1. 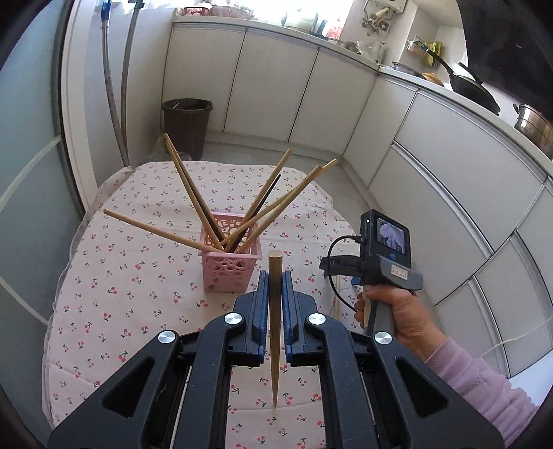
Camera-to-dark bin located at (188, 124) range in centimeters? 82.8 cm
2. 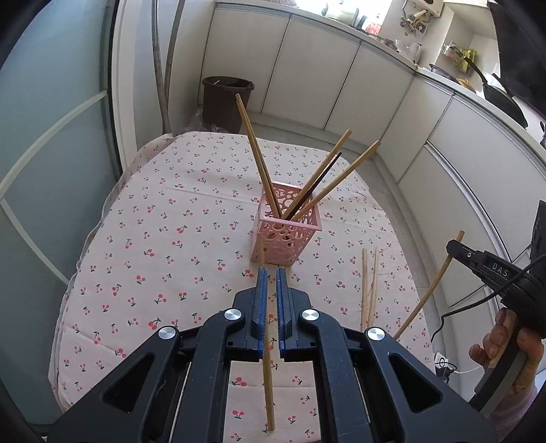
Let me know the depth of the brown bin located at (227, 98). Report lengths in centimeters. 81.6 cm
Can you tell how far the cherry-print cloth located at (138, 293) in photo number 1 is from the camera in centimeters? 26.4 cm
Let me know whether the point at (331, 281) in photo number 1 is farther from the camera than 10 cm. Yep
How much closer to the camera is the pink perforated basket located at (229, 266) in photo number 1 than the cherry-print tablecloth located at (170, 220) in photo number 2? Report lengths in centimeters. 5.7 cm
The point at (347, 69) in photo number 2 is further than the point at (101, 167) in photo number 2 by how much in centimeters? 59.2 cm
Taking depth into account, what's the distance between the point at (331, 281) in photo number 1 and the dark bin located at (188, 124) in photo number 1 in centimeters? 87.9 cm
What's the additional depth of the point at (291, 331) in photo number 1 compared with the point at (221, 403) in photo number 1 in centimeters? 3.2 cm
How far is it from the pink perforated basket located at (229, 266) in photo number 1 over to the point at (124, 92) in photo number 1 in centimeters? 60.8 cm
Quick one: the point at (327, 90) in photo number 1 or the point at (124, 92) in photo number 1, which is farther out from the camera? The point at (327, 90) in photo number 1
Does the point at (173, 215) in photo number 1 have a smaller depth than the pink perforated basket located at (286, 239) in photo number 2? Nope
